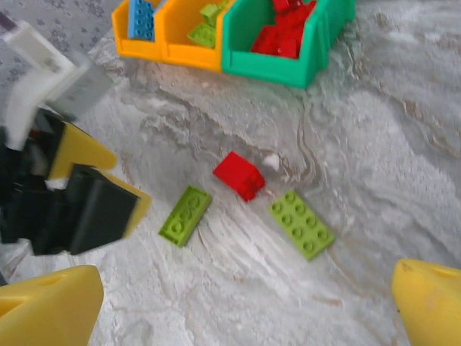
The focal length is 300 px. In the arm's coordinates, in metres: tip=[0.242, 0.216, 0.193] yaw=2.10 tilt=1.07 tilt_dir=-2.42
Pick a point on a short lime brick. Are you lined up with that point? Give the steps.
Short lime brick: at (202, 35)
Spot straight below the gripper: (325, 327)
Offset right in the image: about -0.107 m
Offset up in the image: about 0.381 m
Image right, in the arm's axes = (cos(yaw), sin(yaw)) = (cos(2.10), sin(2.10)) = (-0.505, 0.863)
Image up, in the arm's axes = (-sin(yaw), cos(yaw)) = (-0.863, -0.505)
Move = offset right * image right + offset up * image up = -0.107 * (-0.505, 0.863) + 0.381 * (-0.863, -0.505) = (-0.275, -0.285) m
New position = tip + move = (0.242, 0.216) + (-0.275, -0.285) = (-0.033, -0.069) m
Distance to move = sqrt((-0.275)^2 + (-0.285)^2) = 0.396 m
Lined up (within 0.02 m)? 0.396 >= 0.02, so no
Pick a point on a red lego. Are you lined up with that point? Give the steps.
Red lego: at (235, 171)
Spot straight below the gripper: (325, 327)
Offset right in the image: about -0.062 m
Offset up in the image: about 0.140 m
Image right, in the arm's axes = (cos(yaw), sin(yaw)) = (cos(2.10), sin(2.10)) = (-0.505, 0.863)
Image up, in the arm's axes = (-sin(yaw), cos(yaw)) = (-0.863, -0.505)
Move = offset right * image right + offset up * image up = -0.062 * (-0.505, 0.863) + 0.140 * (-0.863, -0.505) = (-0.090, -0.124) m
New position = tip + move = (0.242, 0.216) + (-0.090, -0.124) = (0.152, 0.092) m
Distance to move = sqrt((-0.090)^2 + (-0.124)^2) = 0.153 m
Lined up (within 0.02 m)? 0.153 >= 0.02, so no
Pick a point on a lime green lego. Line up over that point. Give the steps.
Lime green lego: at (306, 232)
Spot straight below the gripper: (325, 327)
Offset right in the image: about -0.002 m
Offset up in the image: about 0.076 m
Image right, in the arm's axes = (cos(yaw), sin(yaw)) = (cos(2.10), sin(2.10)) = (-0.505, 0.863)
Image up, in the arm's axes = (-sin(yaw), cos(yaw)) = (-0.863, -0.505)
Move = offset right * image right + offset up * image up = -0.002 * (-0.505, 0.863) + 0.076 * (-0.863, -0.505) = (-0.065, -0.040) m
New position = tip + move = (0.242, 0.216) + (-0.065, -0.040) = (0.177, 0.176) m
Distance to move = sqrt((-0.065)^2 + (-0.040)^2) = 0.076 m
Lined up before the move (within 0.02 m)? 0.076 >= 0.02, so no
